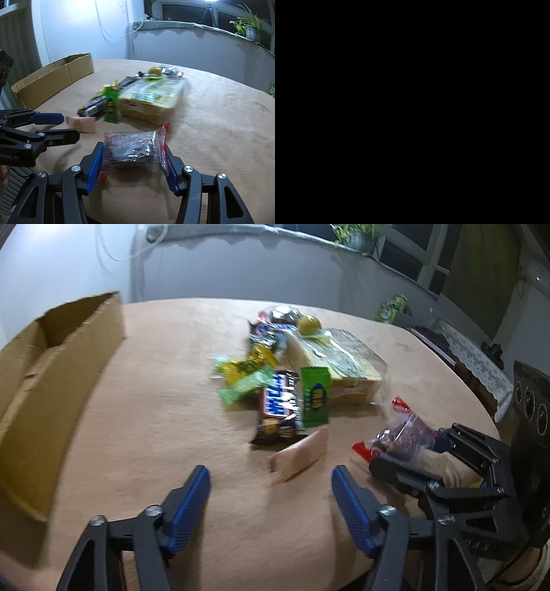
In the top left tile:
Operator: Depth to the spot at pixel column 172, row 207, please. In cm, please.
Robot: 7.9 centimeters
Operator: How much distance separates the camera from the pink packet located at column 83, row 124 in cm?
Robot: 15.1 centimeters
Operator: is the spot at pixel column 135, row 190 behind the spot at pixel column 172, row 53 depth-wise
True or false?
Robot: False
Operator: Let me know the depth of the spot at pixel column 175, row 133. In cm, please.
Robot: 14.8 centimeters
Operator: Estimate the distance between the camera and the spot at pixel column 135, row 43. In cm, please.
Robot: 77.7 centimeters
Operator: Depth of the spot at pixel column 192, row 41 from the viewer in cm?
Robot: 60.2 centimeters
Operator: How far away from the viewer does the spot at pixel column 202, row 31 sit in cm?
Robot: 53.1 centimeters
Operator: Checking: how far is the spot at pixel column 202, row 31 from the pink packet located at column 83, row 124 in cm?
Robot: 78.6 centimeters
